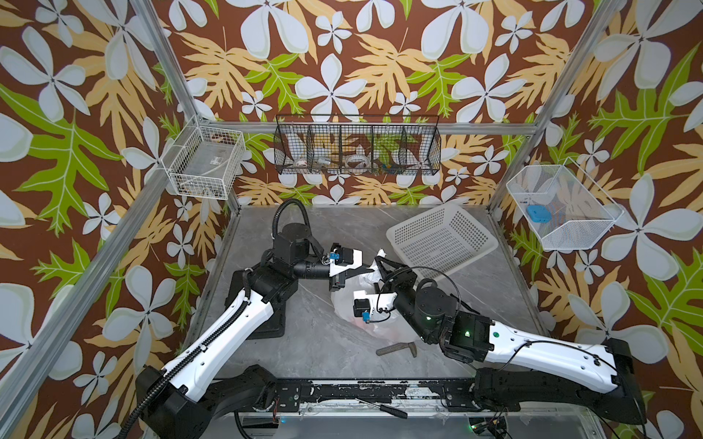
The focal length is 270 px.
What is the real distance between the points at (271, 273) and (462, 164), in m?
0.898
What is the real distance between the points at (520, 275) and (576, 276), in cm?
27.9
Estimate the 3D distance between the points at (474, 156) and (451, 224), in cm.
28.6
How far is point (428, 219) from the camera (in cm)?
109.0
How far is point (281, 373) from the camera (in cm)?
80.0
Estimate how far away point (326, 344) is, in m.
0.853
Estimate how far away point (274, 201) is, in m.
1.252
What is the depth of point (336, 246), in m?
0.594
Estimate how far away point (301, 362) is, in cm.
81.9
